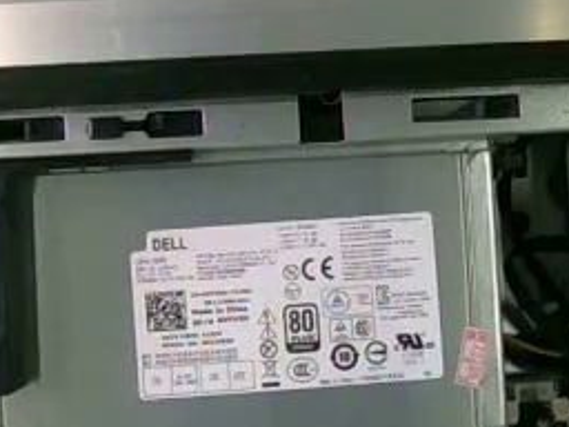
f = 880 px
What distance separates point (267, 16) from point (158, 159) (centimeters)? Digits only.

18.4

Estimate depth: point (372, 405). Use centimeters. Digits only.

22.4

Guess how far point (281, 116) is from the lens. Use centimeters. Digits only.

21.4

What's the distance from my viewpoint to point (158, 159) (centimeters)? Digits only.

21.8

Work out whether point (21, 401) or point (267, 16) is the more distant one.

point (267, 16)

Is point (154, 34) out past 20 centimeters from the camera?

Yes.

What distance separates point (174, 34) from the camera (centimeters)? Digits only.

38.3

